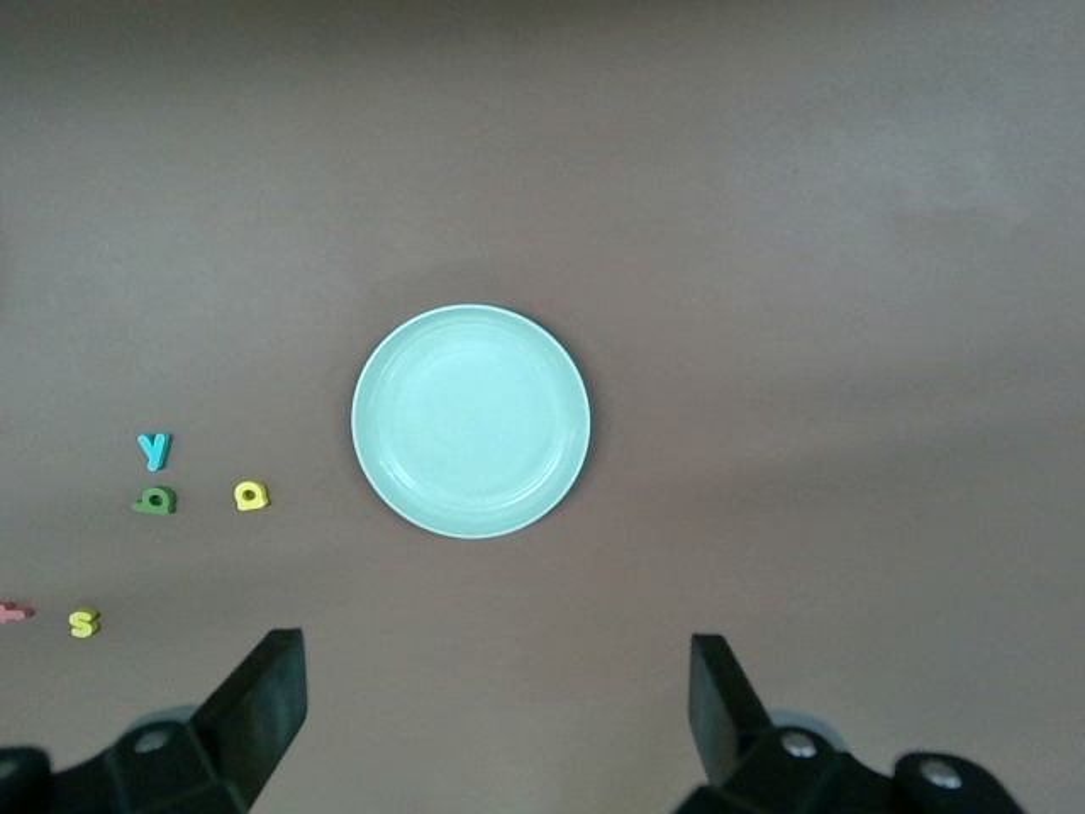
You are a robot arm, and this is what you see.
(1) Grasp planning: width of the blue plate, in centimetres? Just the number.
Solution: 19.8
